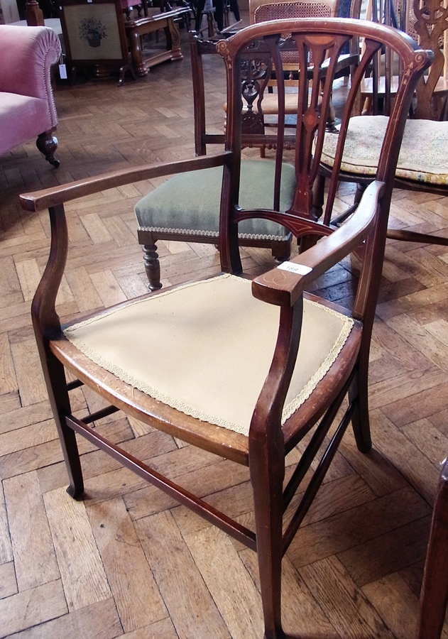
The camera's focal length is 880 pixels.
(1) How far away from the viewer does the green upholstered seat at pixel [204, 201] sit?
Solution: 2.18 metres
